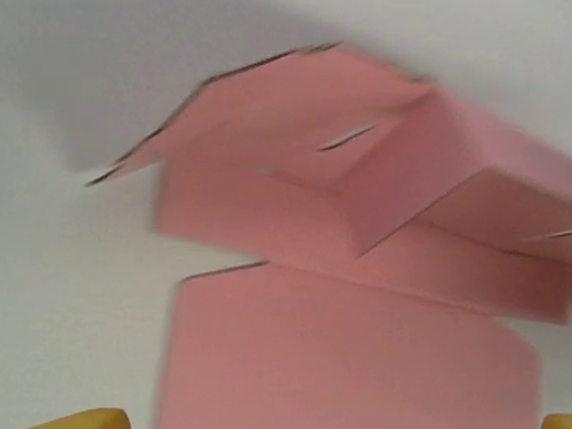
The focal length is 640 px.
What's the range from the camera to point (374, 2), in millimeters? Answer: 335
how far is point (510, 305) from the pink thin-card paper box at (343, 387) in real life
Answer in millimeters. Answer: 120
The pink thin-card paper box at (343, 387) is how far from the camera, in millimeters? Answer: 279
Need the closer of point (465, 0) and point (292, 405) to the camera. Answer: point (292, 405)
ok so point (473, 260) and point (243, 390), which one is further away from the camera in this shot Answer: point (473, 260)
